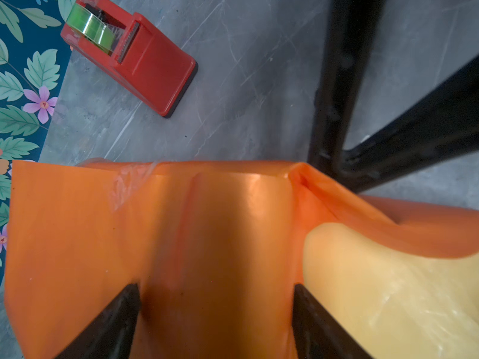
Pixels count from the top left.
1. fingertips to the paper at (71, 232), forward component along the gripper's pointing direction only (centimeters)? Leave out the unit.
4
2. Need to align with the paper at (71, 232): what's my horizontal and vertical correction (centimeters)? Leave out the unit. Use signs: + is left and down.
(9, 0)
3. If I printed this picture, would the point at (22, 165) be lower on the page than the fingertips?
no
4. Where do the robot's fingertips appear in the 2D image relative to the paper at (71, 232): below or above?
below
